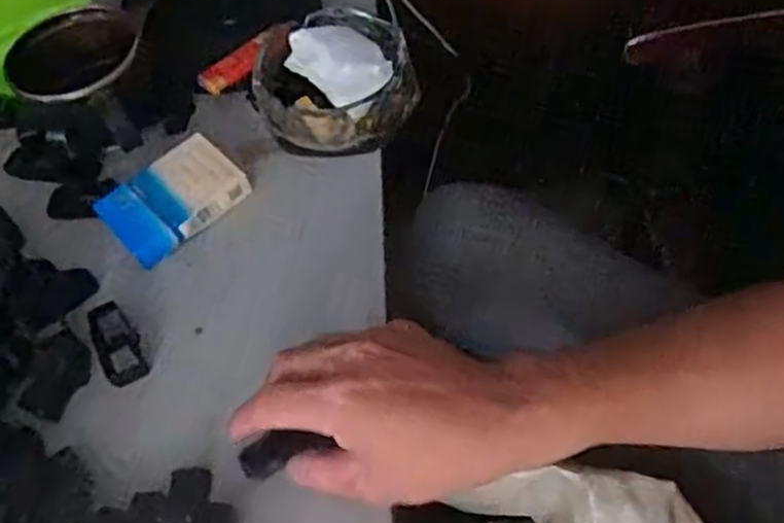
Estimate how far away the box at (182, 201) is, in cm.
54.3
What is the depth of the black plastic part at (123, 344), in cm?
48.4
